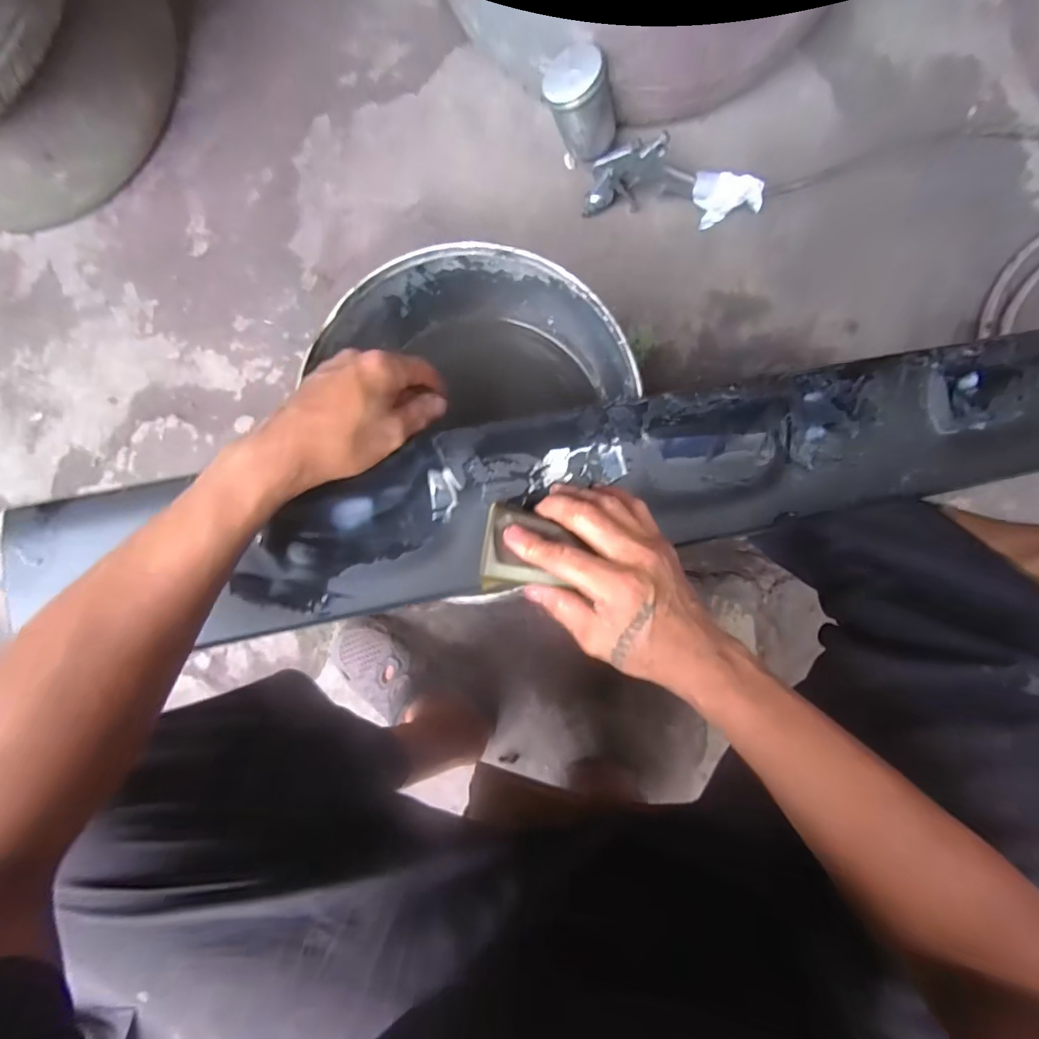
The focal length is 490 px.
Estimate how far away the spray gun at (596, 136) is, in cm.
68.5
